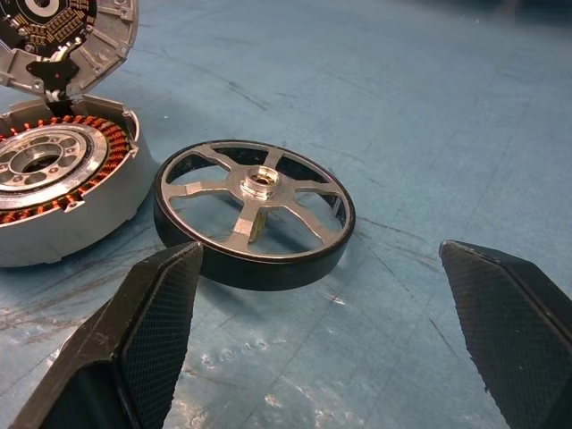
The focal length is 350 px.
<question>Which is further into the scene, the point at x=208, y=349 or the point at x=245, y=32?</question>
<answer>point at x=245, y=32</answer>
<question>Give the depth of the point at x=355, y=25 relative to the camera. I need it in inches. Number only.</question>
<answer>14</answer>
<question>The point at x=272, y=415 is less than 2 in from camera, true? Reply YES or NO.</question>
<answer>NO</answer>
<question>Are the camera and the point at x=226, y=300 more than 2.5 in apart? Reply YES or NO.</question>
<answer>YES</answer>
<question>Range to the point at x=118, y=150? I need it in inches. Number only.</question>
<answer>7</answer>
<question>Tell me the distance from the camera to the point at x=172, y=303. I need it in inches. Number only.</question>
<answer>3</answer>
